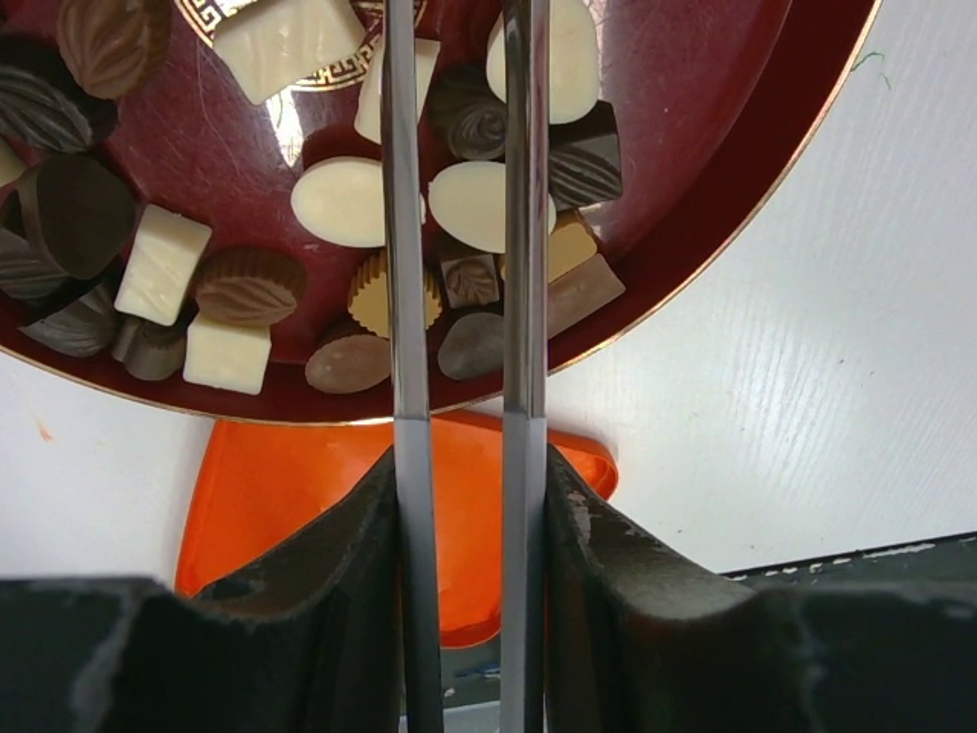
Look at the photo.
Q1. How far to the left or right of where the gripper is pointing is the chocolate at (16, 83)? In cm, please. Use a full sentence.
A1. The left/right gap between the gripper fingers and the chocolate at (16, 83) measures 11.7 cm to the left.

Q2. How far apart are the fingertips and the red plate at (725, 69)? In cm, please. Reply in plain English.
A2. Straight-line range from the fingertips to the red plate: 14.4 cm.

Q3. Estimate the distance from the camera to the chocolate at (16, 83). In cm, please. Use a full sentence.
A3. The camera is separated from the chocolate at (16, 83) by 16.7 cm.

